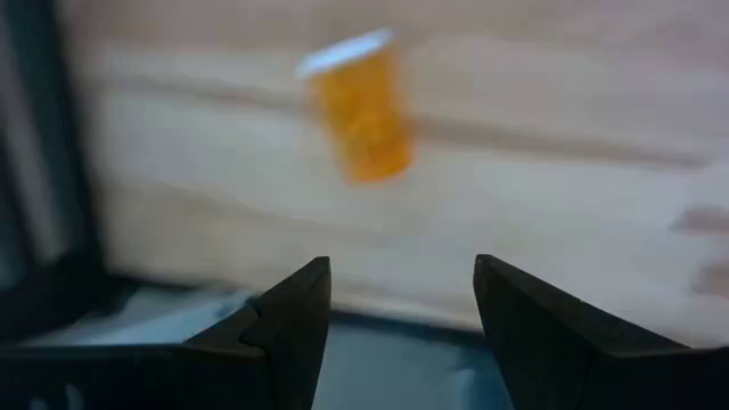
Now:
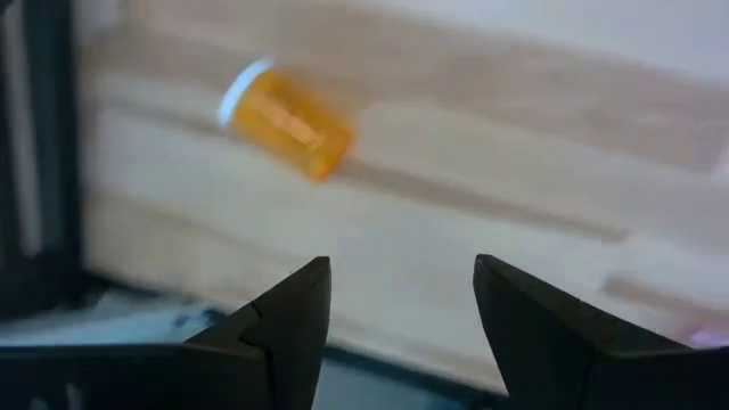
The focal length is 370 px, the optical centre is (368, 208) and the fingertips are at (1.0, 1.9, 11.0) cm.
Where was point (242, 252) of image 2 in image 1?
[280, 231]
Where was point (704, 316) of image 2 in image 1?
out of view
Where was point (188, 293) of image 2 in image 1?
[227, 283]
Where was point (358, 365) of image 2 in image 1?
[388, 329]
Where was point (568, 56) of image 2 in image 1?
out of view
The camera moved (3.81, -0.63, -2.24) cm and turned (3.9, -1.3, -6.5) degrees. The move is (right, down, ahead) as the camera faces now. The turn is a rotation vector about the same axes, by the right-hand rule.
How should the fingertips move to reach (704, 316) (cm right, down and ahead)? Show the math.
In image 1: out of view, so can't triangulate
Estimated depth: about 23.1 cm
Right of the camera: about 21.3 cm
Down from the camera: about 6.8 cm
From the fingertips = (right, down, depth) - fingertips = (21.3, 6.8, 23.1) - (1.0, 1.9, 11.0) = (20.3, 4.9, 12.1) cm
Between the fingers? no
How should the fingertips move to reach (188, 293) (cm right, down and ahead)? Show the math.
In image 1: (227, 283)
Lens distortion: small
Corrected for the turn = (227, 283) rotated by (-3.9, 1.3, 6.5) degrees = (225, 293)
Parallax in x = 225 - 188 = 37 px
Pixels from centre = 225 - 368 = -143 px
Depth = (focal length * move right - pixels from centre * move ahead) / parallax = (370 * 3.81 - (-143) * (-2.24)) / 37 = (1409.7 - 320.32) / 37 = 1089.38 / 37 = 29.4 cm
Right of the camera = (x - centre x) * depth / focal length = (188 - 368) * 29.4 / 370 = -14.3 cm
Down from the camera = (y - centre y) * depth / focal length = (293 - 208) * 29.4 / 370 = 6.8 cm
From the fingertips = (right, down, depth) - fingertips = (-14.3, 6.8, 29.4) - (1.0, 1.9, 11.0) = (-15.3, 4.9, 18.4) cm
Between the fingers? no
